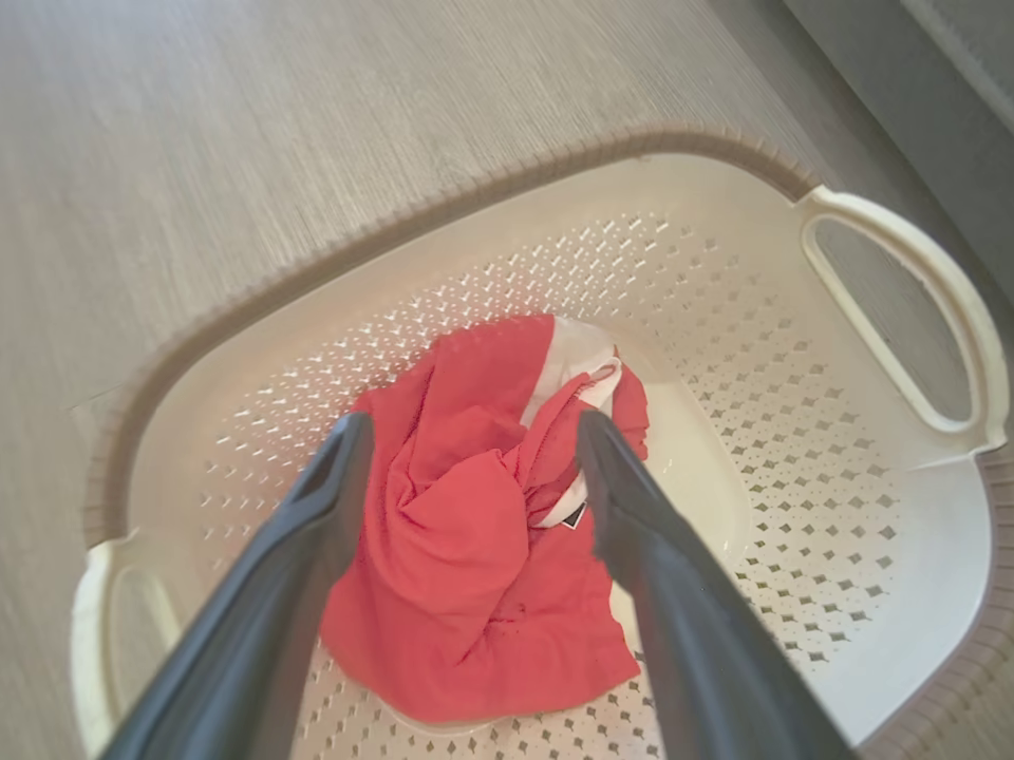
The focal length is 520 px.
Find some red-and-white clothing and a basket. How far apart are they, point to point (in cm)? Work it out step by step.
Red-and-white clothing: at (452, 591), depth ≈ 25.0 cm
Basket: at (875, 591), depth ≈ 20.8 cm
Difference across the image ≈ 17.8 cm
Depth difference = 25.0 − 20.8 = 4.2 cm
Straight-line distance = √(difference across the image² + depth difference²) = √(17.8² + 4.2²) = 18.3 cm
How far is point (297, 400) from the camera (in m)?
0.232
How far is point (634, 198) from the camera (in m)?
0.223
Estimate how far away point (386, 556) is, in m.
0.251
